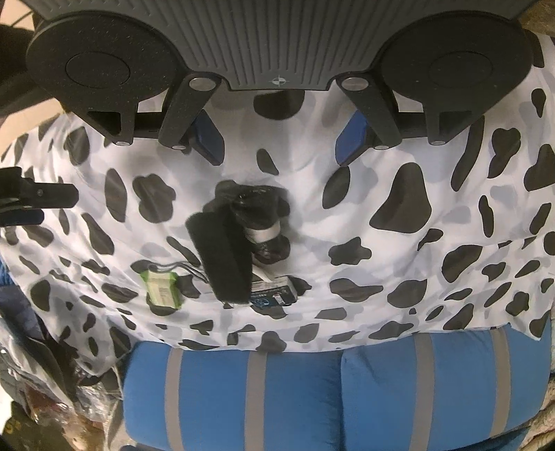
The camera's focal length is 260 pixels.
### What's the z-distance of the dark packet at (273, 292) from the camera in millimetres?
381

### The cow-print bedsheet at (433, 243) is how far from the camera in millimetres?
324

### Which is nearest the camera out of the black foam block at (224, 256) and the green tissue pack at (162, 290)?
black foam block

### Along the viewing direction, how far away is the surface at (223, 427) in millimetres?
447

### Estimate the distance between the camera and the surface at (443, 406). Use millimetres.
365

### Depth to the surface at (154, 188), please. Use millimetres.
286

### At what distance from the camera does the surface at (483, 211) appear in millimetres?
275

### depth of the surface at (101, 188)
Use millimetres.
291

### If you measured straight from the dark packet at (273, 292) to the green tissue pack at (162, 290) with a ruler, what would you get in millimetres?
197

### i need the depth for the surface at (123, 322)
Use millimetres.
554

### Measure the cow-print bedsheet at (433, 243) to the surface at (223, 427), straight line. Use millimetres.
586

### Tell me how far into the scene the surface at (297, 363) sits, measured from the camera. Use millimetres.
535

